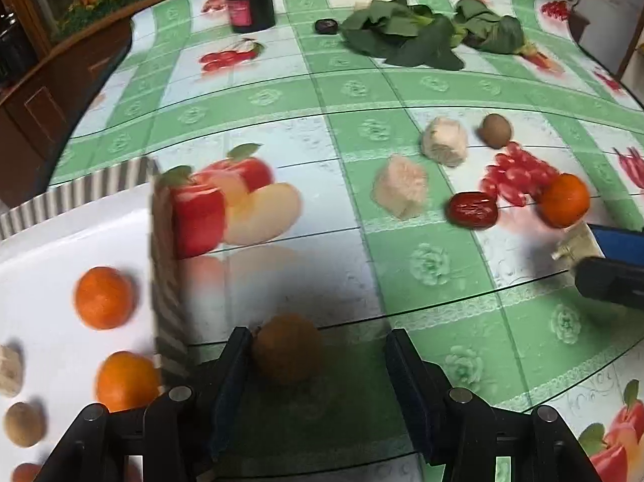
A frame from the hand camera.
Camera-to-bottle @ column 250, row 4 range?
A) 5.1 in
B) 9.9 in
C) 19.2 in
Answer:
B) 9.9 in
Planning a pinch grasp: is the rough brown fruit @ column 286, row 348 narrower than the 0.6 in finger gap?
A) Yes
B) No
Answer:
B) No
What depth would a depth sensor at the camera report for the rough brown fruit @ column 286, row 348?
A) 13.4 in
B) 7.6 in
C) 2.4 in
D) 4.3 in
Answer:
D) 4.3 in
